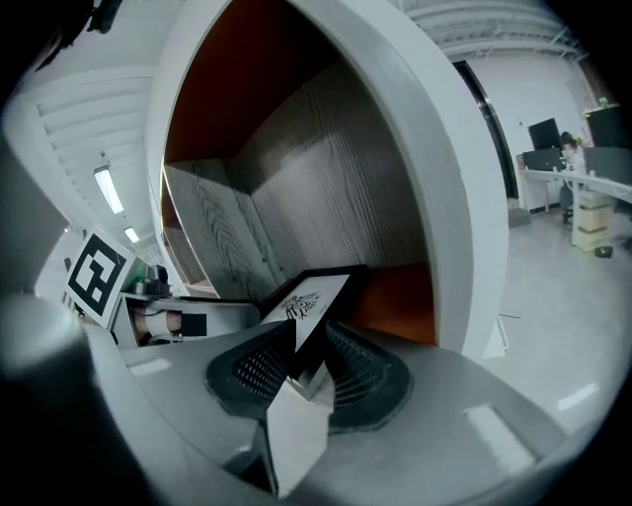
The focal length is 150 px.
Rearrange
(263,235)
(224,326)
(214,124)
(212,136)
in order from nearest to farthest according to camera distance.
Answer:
(224,326) < (214,124) < (212,136) < (263,235)

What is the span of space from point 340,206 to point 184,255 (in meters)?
0.476

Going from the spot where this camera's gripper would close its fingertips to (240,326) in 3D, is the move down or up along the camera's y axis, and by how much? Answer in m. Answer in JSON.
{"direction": "down", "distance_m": 0.020}

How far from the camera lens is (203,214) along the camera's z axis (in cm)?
19.2

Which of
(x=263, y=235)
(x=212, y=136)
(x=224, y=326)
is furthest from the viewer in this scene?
(x=263, y=235)

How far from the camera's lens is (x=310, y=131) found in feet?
0.515

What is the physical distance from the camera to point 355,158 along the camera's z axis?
0.485ft

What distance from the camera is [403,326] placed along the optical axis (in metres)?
0.097

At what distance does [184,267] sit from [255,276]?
31.7cm

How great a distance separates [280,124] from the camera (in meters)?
0.169

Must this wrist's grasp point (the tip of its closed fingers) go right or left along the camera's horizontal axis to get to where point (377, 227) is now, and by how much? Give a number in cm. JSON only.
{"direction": "right", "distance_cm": 8.3}

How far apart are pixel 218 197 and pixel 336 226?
0.640 ft

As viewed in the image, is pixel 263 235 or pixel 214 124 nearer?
pixel 214 124

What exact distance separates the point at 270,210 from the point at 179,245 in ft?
1.180

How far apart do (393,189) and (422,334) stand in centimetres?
13.8

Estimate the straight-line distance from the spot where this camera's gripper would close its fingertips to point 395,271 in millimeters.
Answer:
126

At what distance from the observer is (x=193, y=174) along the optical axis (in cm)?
18.0

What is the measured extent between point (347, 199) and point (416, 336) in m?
0.155

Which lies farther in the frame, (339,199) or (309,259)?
(309,259)

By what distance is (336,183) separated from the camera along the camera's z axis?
172mm

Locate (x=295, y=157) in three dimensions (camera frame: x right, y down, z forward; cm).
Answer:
(-2.5, -12.4, 18.2)

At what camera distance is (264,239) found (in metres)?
0.272

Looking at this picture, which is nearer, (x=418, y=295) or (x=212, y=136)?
(x=418, y=295)

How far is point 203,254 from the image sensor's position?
18.4 cm

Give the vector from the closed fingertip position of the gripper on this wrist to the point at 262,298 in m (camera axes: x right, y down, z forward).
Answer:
(-0.084, 0.033, 0.138)

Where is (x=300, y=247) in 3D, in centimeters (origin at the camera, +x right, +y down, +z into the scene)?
(-2.3, -0.3, 24.7)

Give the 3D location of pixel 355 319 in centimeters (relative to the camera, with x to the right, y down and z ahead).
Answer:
(3.8, 6.5, 12.8)
